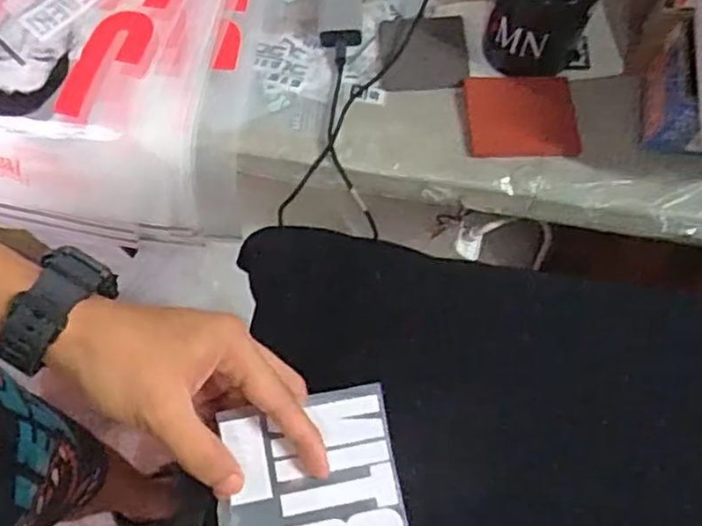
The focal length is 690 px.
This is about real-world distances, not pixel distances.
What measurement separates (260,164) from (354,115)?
0.309 feet

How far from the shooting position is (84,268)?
1.116ft

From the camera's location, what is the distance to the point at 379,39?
0.64 meters

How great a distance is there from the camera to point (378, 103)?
0.62 meters

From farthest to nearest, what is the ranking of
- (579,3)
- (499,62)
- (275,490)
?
(499,62), (579,3), (275,490)

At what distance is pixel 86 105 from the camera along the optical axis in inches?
23.95

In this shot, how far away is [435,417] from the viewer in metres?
0.50

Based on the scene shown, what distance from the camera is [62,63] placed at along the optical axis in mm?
621

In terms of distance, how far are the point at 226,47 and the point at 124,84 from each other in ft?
0.33

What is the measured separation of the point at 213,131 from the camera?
0.59m

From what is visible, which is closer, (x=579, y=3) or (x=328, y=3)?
(x=579, y=3)

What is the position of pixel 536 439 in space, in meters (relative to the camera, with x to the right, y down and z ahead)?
(0.125, 0.120, 0.484)

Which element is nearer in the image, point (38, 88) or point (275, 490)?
point (275, 490)

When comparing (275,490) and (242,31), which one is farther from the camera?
(242,31)

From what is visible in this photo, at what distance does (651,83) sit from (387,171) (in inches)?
8.79

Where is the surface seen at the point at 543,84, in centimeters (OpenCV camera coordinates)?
(16.8, -15.7, 61.7)

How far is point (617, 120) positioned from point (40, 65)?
0.52 metres

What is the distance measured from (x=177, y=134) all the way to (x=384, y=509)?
0.38m

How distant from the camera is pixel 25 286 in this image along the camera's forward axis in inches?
12.47

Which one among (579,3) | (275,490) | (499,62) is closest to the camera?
(275,490)

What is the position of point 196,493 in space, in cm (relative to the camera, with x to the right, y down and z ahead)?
(-24.9, 37.2, 110.9)

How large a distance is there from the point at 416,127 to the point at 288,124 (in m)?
0.11

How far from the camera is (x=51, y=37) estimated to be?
633mm
